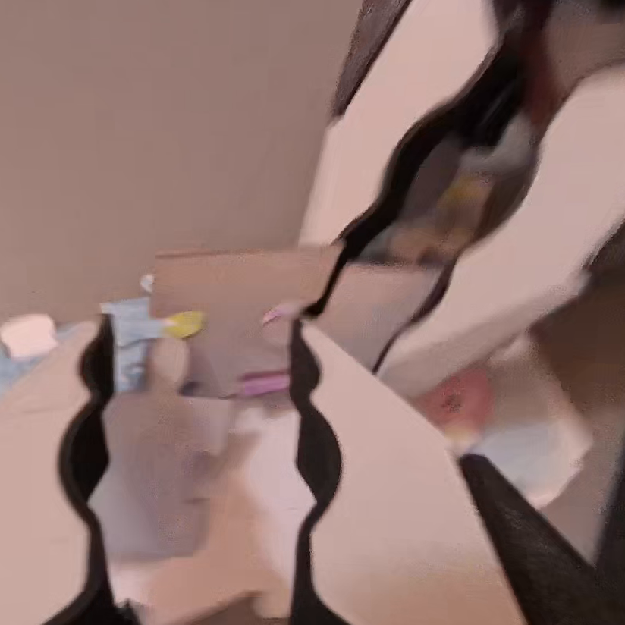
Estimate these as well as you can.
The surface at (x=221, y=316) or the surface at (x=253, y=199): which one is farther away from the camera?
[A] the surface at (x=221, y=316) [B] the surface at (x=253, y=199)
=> [B]
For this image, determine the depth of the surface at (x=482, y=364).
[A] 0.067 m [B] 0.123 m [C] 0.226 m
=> [C]
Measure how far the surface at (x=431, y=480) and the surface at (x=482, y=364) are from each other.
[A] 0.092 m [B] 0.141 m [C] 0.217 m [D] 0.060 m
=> [B]
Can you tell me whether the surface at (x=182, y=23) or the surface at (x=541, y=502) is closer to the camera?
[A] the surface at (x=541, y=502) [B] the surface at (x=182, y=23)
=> [A]
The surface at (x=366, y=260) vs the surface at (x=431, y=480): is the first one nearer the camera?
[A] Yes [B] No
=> [B]
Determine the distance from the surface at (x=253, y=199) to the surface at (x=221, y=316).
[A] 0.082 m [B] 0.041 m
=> [A]
